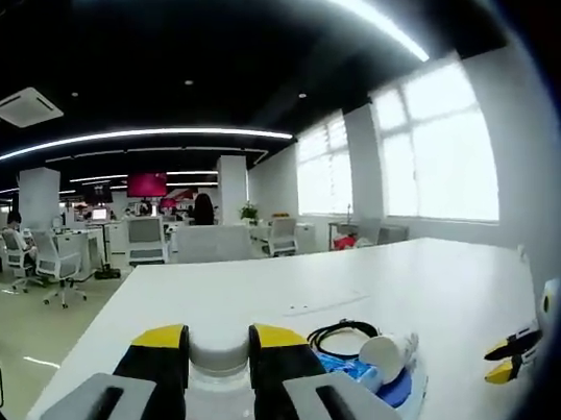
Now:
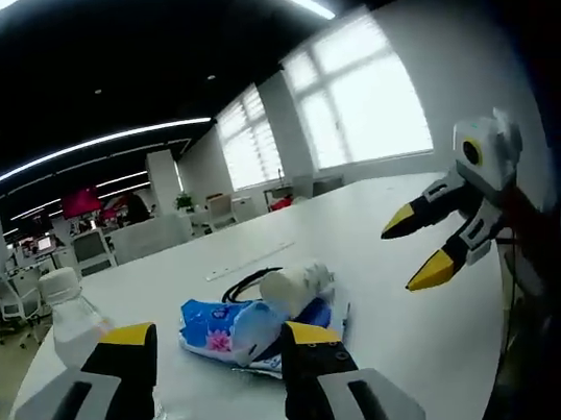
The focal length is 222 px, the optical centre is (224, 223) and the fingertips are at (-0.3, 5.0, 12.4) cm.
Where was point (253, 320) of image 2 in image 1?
[365, 383]
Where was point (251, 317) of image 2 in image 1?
[366, 380]
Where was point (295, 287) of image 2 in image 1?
[398, 355]
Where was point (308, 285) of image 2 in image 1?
[406, 354]
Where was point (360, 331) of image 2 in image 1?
[430, 405]
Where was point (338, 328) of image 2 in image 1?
[417, 400]
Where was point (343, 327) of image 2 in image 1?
[422, 399]
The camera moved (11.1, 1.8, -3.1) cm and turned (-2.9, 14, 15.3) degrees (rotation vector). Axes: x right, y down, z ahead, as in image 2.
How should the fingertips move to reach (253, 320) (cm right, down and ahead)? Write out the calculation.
Match in image 1: (365, 383)
Lens distortion: too large to triangulate
Estimated depth ≈ 21.7 cm
Right of the camera ≈ 3.1 cm
Down from the camera ≈ 10.3 cm
From the fingertips = (right, down, depth) - fingertips = (3.1, 10.3, 21.7) - (-0.3, 5.0, 12.4) = (3.4, 5.3, 9.3) cm
Would closing now pinch that exact spot? no
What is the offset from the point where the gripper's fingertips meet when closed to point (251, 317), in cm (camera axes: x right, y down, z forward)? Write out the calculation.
Match in image 1: (366, 380)
Lens distortion: too large to triangulate
Estimated depth ≈ 21.8 cm
Right of the camera ≈ 2.9 cm
Down from the camera ≈ 10.0 cm
From the fingertips = (right, down, depth) - fingertips = (2.9, 10.0, 21.8) - (-0.3, 5.0, 12.4) = (3.2, 5.0, 9.4) cm
Would closing now pinch that exact spot? no
